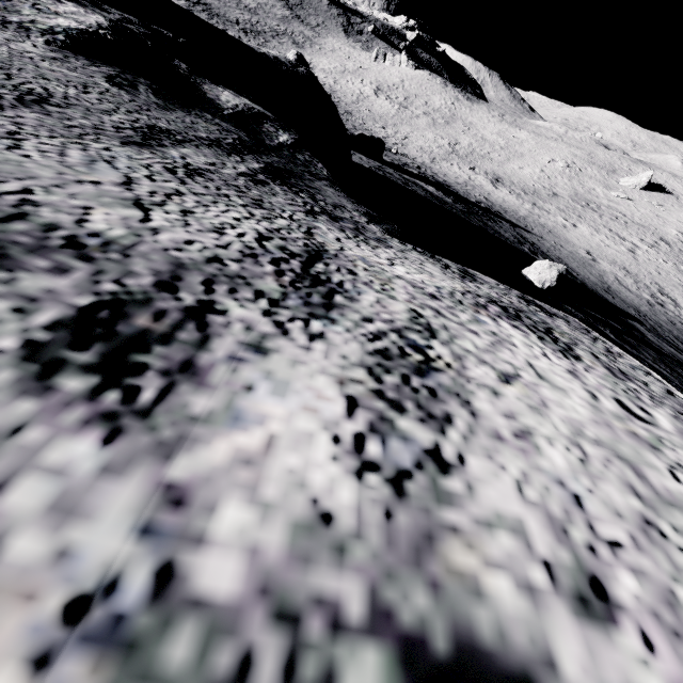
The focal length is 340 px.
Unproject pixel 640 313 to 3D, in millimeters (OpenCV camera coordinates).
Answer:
(13169, -1244, 15023)

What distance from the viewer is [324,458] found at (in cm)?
42

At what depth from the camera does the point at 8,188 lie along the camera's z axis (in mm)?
692

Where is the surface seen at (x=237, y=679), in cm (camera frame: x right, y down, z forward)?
(-7, 24, 24)

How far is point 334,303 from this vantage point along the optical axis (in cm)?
79

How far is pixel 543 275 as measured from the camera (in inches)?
249

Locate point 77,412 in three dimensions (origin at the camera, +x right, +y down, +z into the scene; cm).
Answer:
(-30, 8, 38)

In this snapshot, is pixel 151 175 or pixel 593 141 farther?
pixel 593 141

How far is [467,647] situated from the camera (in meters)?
0.30

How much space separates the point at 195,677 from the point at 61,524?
0.55ft

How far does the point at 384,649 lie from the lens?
284mm

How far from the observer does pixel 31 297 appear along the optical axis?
49 cm

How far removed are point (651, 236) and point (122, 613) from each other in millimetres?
43929

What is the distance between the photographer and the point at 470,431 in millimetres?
541

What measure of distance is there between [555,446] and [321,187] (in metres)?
2.00

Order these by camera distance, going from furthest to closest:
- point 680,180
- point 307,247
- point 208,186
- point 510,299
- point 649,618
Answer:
1. point 680,180
2. point 510,299
3. point 208,186
4. point 307,247
5. point 649,618

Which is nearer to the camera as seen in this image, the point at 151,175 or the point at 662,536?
the point at 662,536

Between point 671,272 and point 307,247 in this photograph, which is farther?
point 671,272

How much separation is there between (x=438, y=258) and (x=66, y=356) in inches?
59.5

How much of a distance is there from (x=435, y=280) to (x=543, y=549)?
2.97 feet

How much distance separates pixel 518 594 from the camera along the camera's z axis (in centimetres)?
35

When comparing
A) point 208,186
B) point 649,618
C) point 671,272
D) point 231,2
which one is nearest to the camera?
point 649,618

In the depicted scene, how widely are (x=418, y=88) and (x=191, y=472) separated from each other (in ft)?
250
